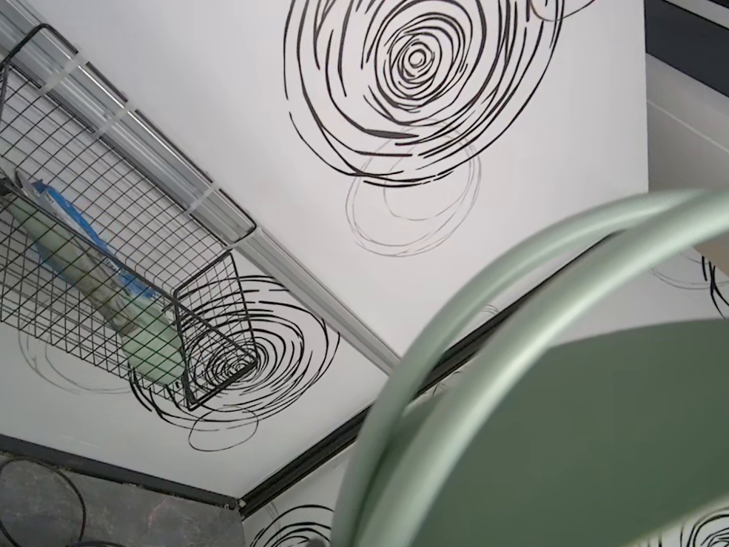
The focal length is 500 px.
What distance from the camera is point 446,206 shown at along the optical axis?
0.70m

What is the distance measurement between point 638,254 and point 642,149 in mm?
833

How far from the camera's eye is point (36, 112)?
406mm

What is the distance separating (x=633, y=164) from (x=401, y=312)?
1.398 ft

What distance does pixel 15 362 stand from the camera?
0.59 meters

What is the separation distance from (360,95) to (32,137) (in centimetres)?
31.4

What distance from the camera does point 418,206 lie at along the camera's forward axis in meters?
0.68

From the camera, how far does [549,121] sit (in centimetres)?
67.0

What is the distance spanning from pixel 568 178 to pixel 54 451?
2.742 ft

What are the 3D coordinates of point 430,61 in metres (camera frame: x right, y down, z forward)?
(0.071, -0.215, 0.544)

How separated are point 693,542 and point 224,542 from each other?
0.72 metres

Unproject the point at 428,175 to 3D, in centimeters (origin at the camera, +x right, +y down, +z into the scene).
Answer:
(8.3, -11.9, 64.9)

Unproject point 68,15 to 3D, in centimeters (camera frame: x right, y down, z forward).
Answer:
(-24.0, -19.5, 39.4)

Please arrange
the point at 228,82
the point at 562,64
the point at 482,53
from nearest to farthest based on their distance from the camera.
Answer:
the point at 228,82 < the point at 482,53 < the point at 562,64

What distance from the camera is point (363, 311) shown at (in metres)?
0.78

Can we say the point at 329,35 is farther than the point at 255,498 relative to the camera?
No

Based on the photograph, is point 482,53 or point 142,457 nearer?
point 482,53

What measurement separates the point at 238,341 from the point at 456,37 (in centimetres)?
46.4

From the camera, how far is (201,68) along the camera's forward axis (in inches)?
18.10

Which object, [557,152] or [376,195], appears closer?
[376,195]

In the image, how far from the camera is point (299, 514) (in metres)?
0.96

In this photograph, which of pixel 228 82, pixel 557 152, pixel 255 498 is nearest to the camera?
pixel 228 82

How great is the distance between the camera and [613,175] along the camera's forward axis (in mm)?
800
